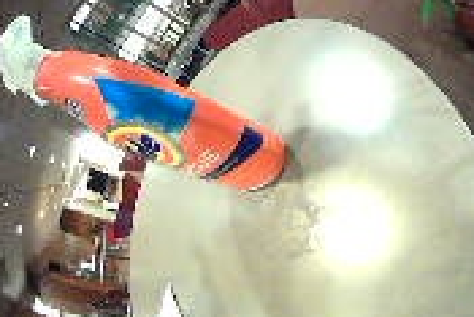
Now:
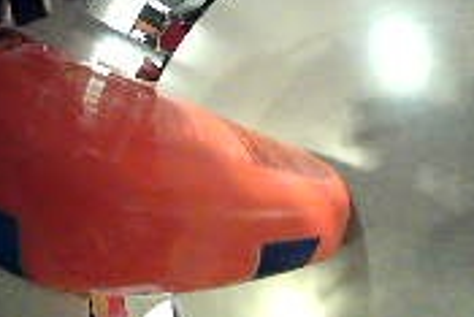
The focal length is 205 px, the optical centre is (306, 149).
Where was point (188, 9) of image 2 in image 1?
hidden
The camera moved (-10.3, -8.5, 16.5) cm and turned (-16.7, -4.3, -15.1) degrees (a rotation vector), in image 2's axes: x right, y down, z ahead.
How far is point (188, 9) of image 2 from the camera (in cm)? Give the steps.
Same point in image 1: hidden, so can't triangulate
Depth by eye ≈ 291.3 cm
